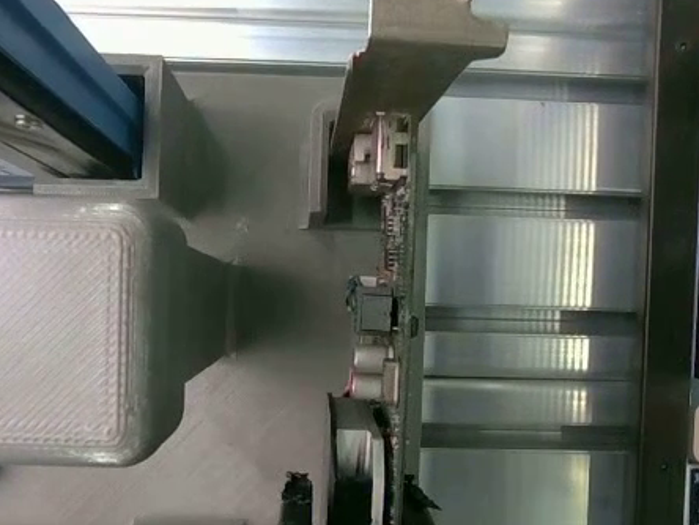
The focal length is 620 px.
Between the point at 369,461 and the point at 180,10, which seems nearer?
the point at 369,461

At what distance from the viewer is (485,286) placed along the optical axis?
0.213 metres

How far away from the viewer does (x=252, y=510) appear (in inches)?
7.83

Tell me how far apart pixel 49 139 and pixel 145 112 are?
0.040 m

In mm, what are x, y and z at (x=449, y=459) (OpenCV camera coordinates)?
(34, 68, 209)

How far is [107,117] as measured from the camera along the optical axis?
0.481 ft

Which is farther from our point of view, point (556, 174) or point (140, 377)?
point (556, 174)

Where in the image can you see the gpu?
(389, 256)

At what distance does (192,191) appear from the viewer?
20.2 cm

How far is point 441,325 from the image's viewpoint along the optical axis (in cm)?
21.2

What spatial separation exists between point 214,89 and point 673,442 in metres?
0.187

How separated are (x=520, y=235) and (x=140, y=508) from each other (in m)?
0.157

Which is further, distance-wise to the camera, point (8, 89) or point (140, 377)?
point (8, 89)

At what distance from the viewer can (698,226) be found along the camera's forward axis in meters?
0.200

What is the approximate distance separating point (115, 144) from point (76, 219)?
0.098 meters

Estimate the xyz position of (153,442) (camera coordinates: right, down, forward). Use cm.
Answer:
(-2.1, 1.9, 6.5)

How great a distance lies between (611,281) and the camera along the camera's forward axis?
0.708 feet

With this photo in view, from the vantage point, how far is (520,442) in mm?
211
